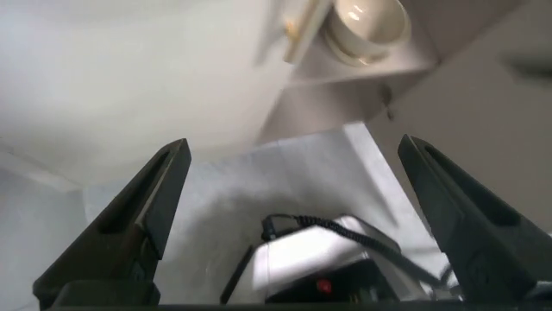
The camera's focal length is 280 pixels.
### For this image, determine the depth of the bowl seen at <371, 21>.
51.7 centimetres

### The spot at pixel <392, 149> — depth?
76.7 centimetres

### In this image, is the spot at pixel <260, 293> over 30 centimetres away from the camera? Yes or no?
yes

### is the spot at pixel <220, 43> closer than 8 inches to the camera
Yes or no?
no

